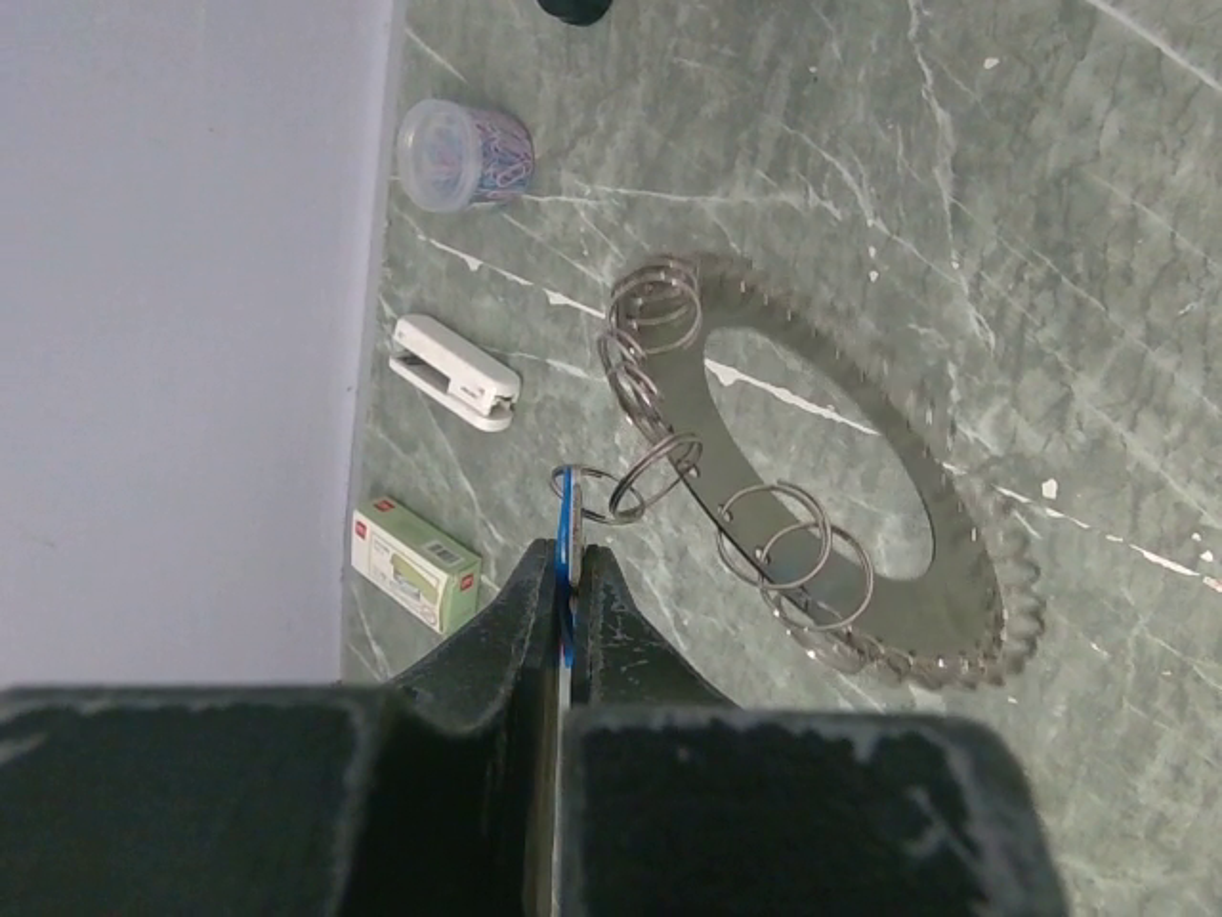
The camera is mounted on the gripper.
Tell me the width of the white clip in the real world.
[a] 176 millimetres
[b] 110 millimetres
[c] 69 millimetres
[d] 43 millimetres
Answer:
d
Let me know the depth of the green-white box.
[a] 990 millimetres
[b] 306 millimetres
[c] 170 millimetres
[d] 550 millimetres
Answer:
d
